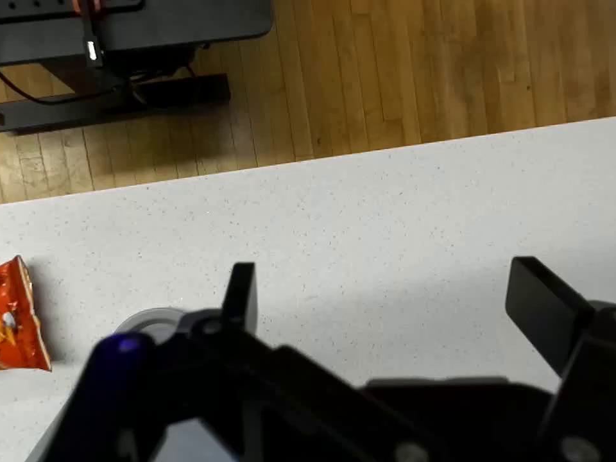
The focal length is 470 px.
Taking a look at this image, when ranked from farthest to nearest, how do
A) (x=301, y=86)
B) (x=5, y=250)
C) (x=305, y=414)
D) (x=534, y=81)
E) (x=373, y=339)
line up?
(x=534, y=81), (x=301, y=86), (x=373, y=339), (x=5, y=250), (x=305, y=414)

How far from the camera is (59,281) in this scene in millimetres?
490

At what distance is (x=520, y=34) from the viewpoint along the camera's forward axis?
1666 mm

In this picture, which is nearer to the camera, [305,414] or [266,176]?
[305,414]

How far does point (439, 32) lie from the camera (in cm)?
159.9

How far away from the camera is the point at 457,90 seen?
5.349 feet

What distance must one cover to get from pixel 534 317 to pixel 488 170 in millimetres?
482

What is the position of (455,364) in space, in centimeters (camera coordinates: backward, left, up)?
(-60.0, -18.6, -16.8)

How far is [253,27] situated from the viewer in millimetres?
528

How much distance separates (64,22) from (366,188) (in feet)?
1.22

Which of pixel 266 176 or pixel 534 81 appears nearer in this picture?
pixel 266 176

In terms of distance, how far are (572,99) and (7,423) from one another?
189.9cm

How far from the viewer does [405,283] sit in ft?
1.89

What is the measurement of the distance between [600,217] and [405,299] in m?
0.29

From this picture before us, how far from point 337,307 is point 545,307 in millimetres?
425

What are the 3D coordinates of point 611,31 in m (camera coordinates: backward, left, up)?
(-1.742, -1.098, 0.721)

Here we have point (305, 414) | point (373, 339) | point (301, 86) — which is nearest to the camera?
point (305, 414)

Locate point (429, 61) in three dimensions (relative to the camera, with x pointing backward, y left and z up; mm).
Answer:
(-1600, -408, 569)

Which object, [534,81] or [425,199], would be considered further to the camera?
[534,81]

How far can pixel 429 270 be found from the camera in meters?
0.58

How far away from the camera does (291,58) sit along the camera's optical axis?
4.902 ft

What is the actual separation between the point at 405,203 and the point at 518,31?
1.42 metres

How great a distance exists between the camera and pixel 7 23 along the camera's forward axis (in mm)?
473
